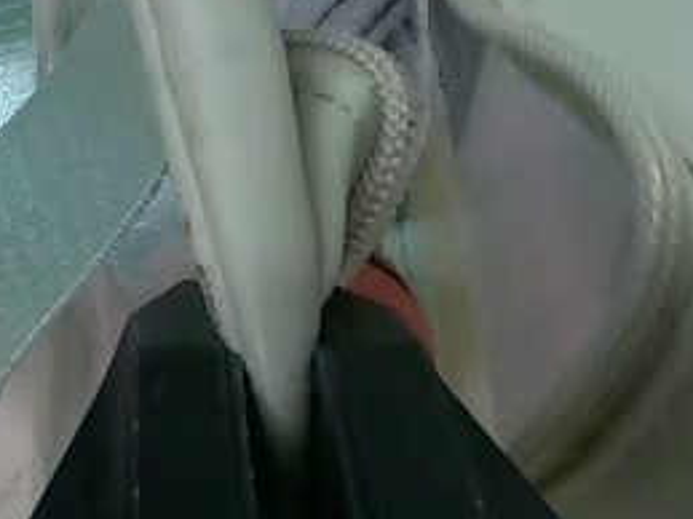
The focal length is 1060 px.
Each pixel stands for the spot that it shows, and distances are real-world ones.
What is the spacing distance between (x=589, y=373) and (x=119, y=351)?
0.039m

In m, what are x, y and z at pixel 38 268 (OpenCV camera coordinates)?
(-0.032, 0.001, 0.107)

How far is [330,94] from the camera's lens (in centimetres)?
8.8

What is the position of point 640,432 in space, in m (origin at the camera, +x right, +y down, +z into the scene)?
(0.024, 0.014, 0.093)

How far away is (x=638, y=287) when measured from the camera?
3.44 inches

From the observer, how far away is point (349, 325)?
0.080 meters

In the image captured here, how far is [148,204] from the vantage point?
0.307ft

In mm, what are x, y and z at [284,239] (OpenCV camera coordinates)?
(-5, -2, 78)

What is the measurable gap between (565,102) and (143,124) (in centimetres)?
3.7

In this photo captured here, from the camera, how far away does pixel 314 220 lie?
0.081 metres

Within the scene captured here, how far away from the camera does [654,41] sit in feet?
0.351

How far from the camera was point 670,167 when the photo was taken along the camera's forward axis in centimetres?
8.7

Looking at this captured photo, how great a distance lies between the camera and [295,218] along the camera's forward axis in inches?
3.12

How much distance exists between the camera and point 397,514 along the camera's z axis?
2.61 inches
